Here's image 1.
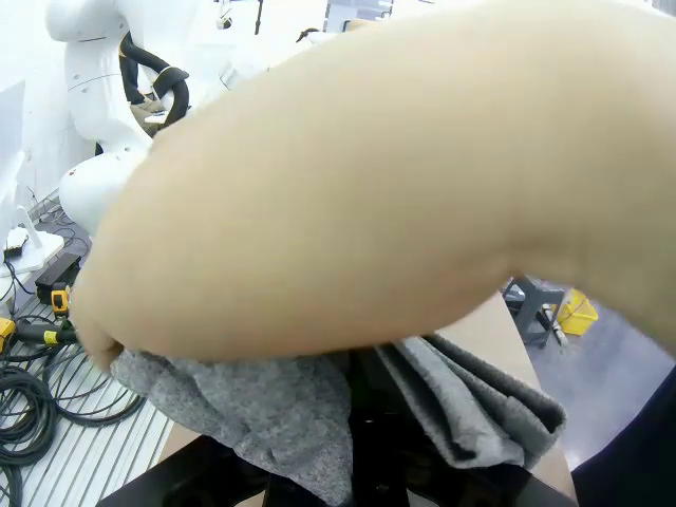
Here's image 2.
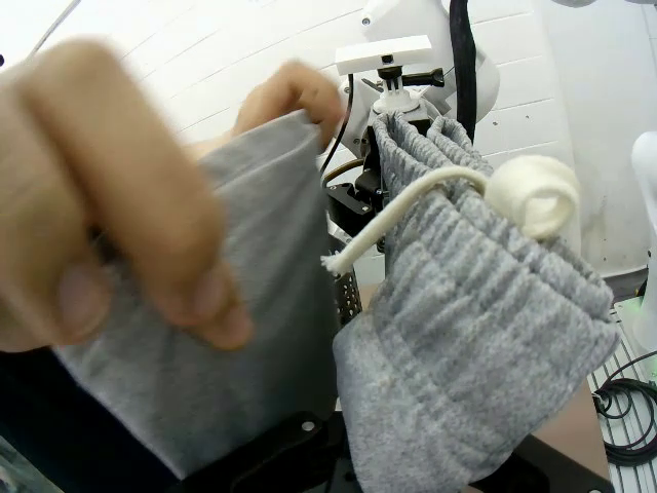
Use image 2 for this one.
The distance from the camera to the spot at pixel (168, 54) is 1.66 m.
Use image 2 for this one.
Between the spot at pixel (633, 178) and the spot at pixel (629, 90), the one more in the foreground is the spot at pixel (629, 90).
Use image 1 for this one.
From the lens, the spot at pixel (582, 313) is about 2.15 m away.
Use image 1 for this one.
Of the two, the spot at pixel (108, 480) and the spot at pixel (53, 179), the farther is the spot at pixel (53, 179).
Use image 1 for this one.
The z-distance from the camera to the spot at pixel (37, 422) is 0.49 m.
